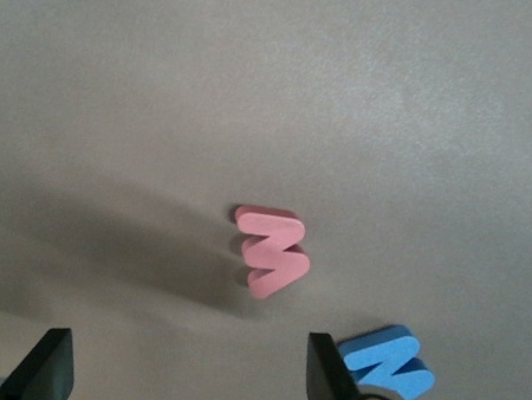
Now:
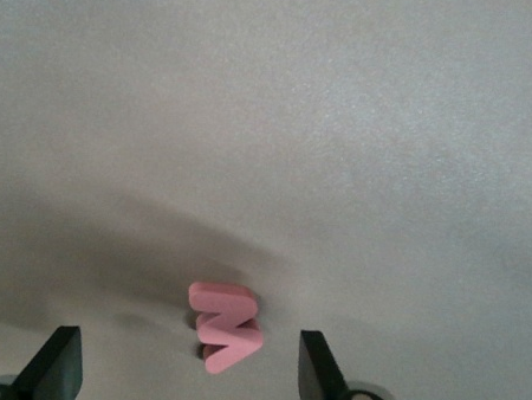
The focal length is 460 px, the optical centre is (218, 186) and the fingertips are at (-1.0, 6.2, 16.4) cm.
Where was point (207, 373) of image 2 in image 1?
[252, 300]
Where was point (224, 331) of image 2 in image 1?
[271, 254]
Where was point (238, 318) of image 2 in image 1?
[285, 242]
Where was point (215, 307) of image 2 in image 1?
[263, 229]
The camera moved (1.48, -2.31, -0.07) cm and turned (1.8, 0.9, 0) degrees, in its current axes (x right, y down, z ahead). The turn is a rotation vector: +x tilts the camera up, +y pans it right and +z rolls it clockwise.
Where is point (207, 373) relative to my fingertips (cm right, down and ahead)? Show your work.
Same point in image 1: (252, 300)
Lens distortion: small
Without the rotation = (252, 300) rotated by (-1.8, -0.9, 0) degrees = (245, 315)
Shift in y = 315 - 373 = -58 px
Pixels from centre = 315 - 186 = 129 px
Depth = (focal length * move down - pixels from centre * move ahead) / shift = (460 * (-2.31) - 129 * (-0.07)) / (-58) = (-1062.6 - (-9.03)) / (-58) = -1053.57 / (-58) = 18.2 cm
Right of the camera = (x - centre x) * depth / focal length = (207 - 218) * 18.2 / 460 = -0.4 cm
Down from the camera = (y - centre y) * depth / focal length = (373 - 186) * 18.2 / 460 = 7.4 cm
From the fingertips = (right, down, depth) - fingertips = (-0.4, 7.4, 18.2) - (-1.0, 6.2, 16.4) = (0.6, 1.2, 1.8) cm
Would closing now pinch that exact spot? no
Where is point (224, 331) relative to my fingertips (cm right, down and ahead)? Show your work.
Same point in image 1: (271, 254)
Lens distortion: small
Without the rotation = (271, 254) rotated by (-1.8, -0.9, 0) degrees = (264, 269)
Shift in y = 269 - 331 = -62 px
Pixels from centre = 269 - 186 = 83 px
Depth = (focal length * move down - pixels from centre * move ahead) / shift = (460 * (-2.31) - 83 * (-0.07)) / (-62) = (-1062.6 - (-5.81)) / (-62) = -1056.79 / (-62) = 17.0 cm
Right of the camera = (x - centre x) * depth / focal length = (224 - 218) * 17.0 / 460 = 0.2 cm
Down from the camera = (y - centre y) * depth / focal length = (331 - 186) * 17.0 / 460 = 5.4 cm
From the fingertips = (right, down, depth) - fingertips = (0.2, 5.4, 17.0) - (-1.0, 6.2, 16.4) = (1.2, -0.8, 0.6) cm
Would closing now pinch that exact spot? maybe
